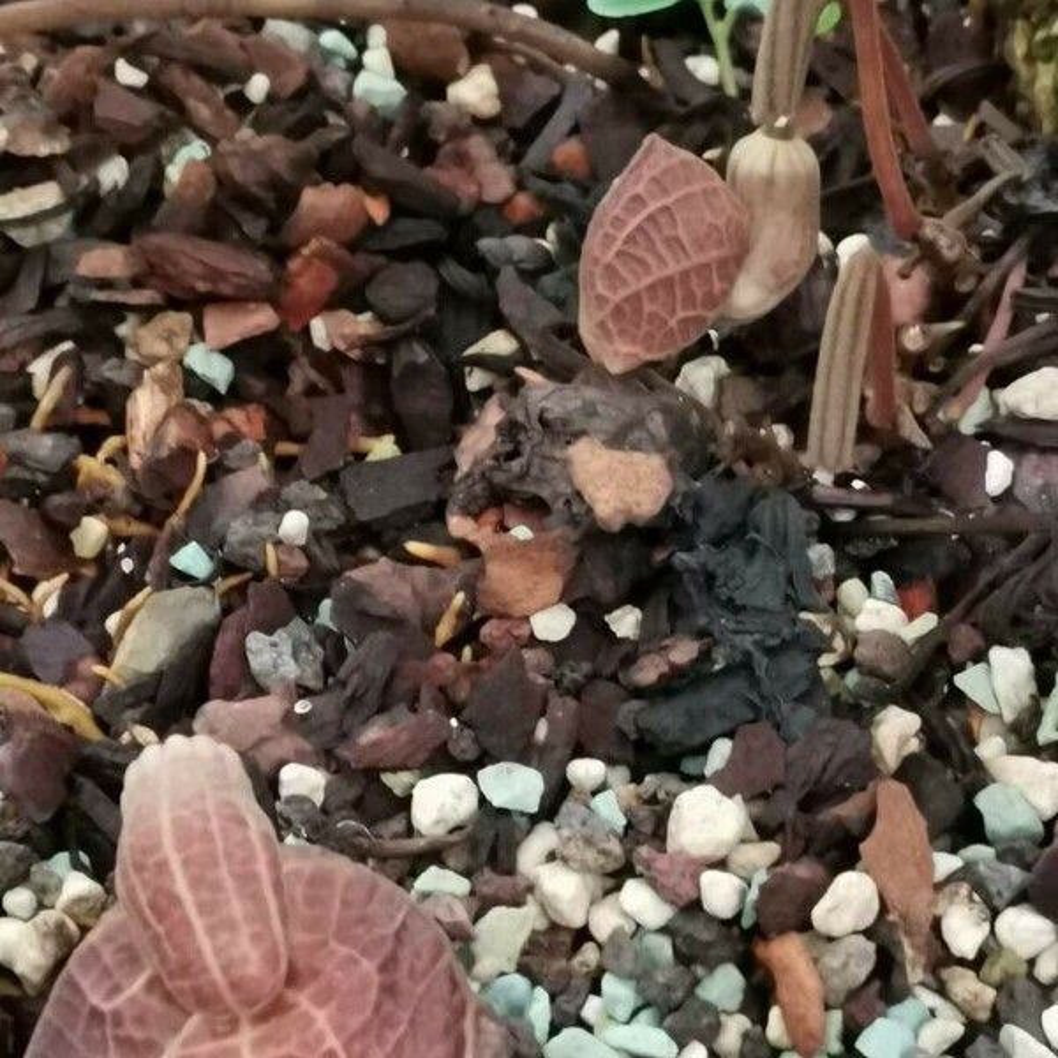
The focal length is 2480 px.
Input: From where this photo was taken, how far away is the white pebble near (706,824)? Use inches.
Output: 10.1 inches
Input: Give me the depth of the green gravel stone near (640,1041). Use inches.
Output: 9.8 inches
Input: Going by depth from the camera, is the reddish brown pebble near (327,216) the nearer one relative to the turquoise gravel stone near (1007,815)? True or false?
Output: false
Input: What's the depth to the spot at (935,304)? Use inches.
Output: 11.5 inches
